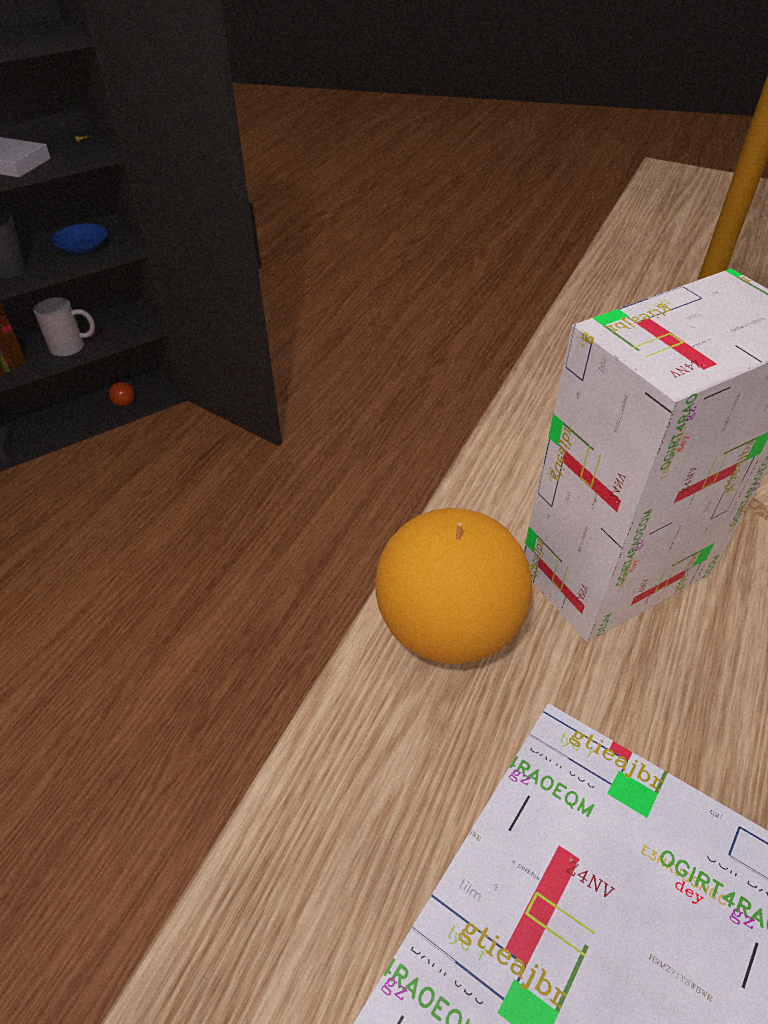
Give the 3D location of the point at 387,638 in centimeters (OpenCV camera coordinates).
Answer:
(0.2, 7.1, 40.7)

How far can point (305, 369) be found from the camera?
72.78 inches

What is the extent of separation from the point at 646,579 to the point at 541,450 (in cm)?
15.1

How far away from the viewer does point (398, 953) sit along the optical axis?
0.302 m

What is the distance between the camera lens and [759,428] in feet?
1.102

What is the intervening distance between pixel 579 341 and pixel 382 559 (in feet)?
0.472

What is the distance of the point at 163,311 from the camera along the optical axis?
1.581m

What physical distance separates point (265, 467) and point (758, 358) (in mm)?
1370

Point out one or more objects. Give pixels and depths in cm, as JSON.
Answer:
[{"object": "box", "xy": [651, 450], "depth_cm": 30.2}]

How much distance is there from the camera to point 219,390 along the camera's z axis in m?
1.646

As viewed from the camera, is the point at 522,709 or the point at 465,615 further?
the point at 522,709

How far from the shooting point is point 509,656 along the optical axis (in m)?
0.399

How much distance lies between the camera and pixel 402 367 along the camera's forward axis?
185.4 centimetres

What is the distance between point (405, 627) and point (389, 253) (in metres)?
2.083

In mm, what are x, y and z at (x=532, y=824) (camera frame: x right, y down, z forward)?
(69, 145, 338)

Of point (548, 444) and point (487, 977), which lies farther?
point (548, 444)

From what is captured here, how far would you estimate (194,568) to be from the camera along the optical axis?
1.411 m
